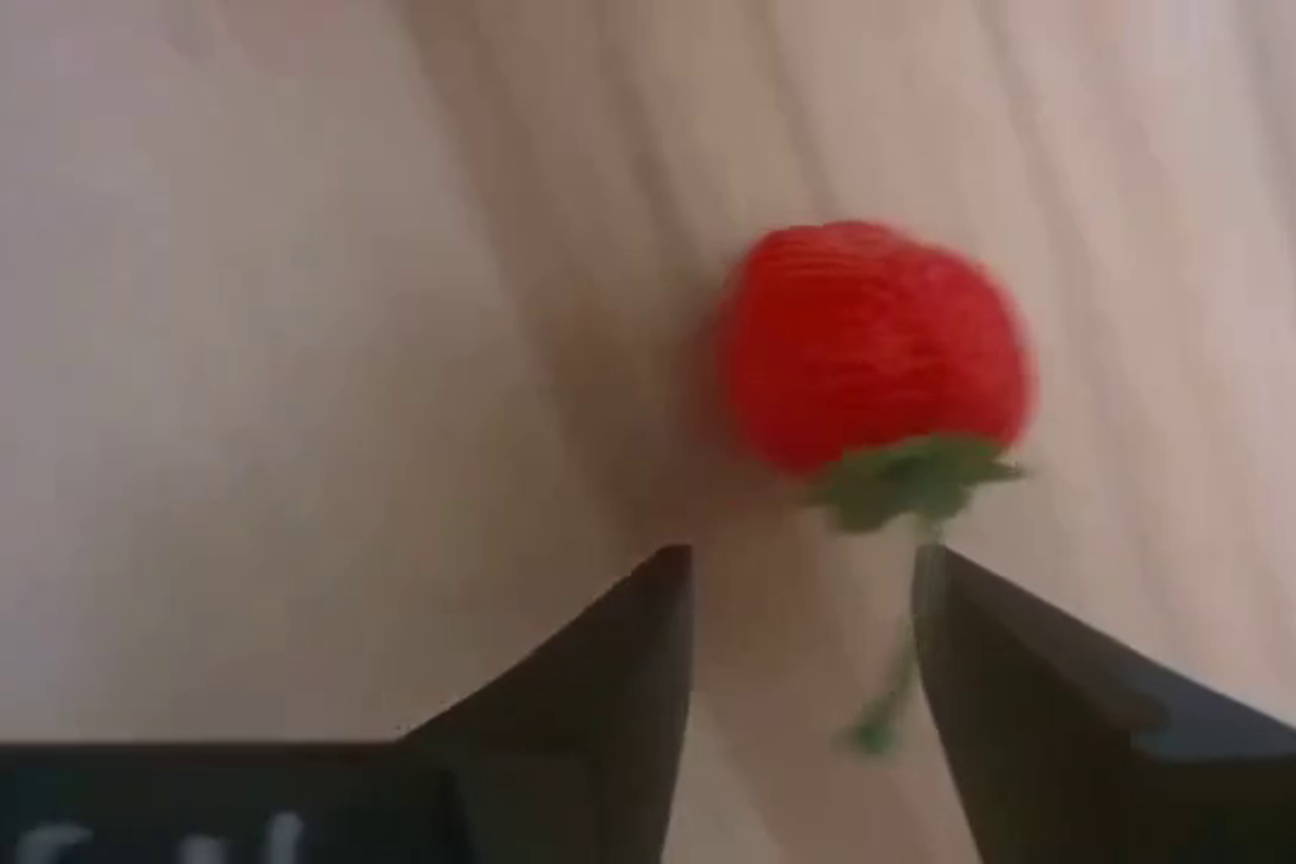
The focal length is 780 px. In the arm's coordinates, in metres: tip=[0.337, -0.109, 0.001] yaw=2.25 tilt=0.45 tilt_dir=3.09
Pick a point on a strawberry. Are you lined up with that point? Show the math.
Strawberry: pixel (872, 349)
Going straight down, the gripper lands at: (771, 548)
Error right in the picture ~ 0.000 m
Error up in the picture ~ 0.029 m
Picture right, in the arm's axes = (cos(yaw), sin(yaw)) = (cos(2.25), sin(2.25)) = (-0.628, 0.778)
Picture up, in the arm's axes = (-sin(yaw), cos(yaw)) = (-0.778, -0.628)
Move = error right * picture right + error up * picture up = 0.000 * (-0.628, 0.778) + 0.029 * (-0.778, -0.628) = (-0.023, -0.018) m
Target = tip + move = (0.337, -0.109) + (-0.023, -0.018) = (0.314, -0.127) m
Length of the move = sqrt((-0.023)**2 + (-0.018)**2) = 0.029 m
Lined up (within 0.02 m)? 0.029 >= 0.02, so no
